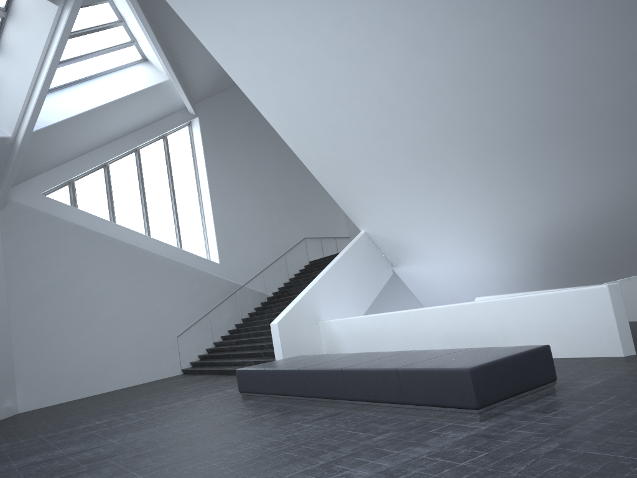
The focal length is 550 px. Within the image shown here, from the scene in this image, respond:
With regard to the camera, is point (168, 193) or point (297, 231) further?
point (297, 231)

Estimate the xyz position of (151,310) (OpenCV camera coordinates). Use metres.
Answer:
(-5.56, 2.37, 18.36)

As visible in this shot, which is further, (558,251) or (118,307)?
(118,307)

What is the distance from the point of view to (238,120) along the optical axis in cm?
2337

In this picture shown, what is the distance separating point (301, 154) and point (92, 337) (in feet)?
27.4

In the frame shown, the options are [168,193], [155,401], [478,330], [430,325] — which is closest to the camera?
[478,330]

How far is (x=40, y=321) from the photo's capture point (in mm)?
15590

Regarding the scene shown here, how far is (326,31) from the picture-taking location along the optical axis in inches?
417

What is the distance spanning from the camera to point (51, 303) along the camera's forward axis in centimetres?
1594

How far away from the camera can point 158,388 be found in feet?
50.1

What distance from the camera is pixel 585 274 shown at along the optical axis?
13371mm

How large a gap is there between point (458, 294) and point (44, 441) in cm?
1358

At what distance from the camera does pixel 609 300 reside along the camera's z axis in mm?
8363

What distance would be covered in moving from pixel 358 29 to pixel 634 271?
798 cm

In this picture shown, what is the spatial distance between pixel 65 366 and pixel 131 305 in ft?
9.10

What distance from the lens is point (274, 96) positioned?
13818mm

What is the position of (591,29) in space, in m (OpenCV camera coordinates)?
(3.76, -2.88, 7.59)

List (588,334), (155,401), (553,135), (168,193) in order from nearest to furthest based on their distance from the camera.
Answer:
(588,334) < (553,135) < (155,401) < (168,193)

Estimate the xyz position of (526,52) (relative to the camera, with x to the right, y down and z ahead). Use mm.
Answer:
(3213, -2877, 8518)

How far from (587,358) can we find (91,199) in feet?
50.6

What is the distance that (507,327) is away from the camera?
990 centimetres

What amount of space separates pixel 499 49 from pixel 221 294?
14.6m

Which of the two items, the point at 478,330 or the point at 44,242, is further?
the point at 44,242
